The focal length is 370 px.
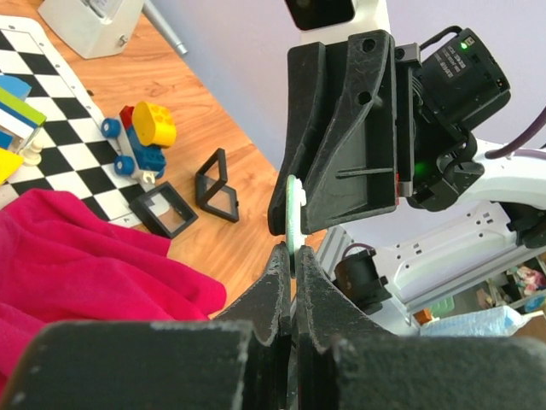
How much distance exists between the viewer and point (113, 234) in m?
0.43

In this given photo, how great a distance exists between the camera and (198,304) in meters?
0.42

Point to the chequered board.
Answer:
[76,115]

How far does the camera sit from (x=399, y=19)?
69.0 cm

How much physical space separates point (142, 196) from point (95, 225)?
80 millimetres

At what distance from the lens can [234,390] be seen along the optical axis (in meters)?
0.03

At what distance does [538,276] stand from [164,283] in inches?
221.35

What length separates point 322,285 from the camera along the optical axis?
99 millimetres

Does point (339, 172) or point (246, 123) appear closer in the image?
point (339, 172)

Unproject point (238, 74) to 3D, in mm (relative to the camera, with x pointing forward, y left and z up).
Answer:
(843, 77, 294)

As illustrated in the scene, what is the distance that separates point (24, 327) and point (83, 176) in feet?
0.91

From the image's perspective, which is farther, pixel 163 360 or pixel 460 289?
pixel 460 289

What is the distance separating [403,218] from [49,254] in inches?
28.05

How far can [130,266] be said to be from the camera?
14.93 inches

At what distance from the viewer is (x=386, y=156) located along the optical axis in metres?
0.20

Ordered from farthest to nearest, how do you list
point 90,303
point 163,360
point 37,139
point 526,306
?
point 526,306
point 37,139
point 90,303
point 163,360

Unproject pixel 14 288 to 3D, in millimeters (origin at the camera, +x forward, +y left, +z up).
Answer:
(313, 211, -68)

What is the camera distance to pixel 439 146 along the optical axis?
1.006 feet
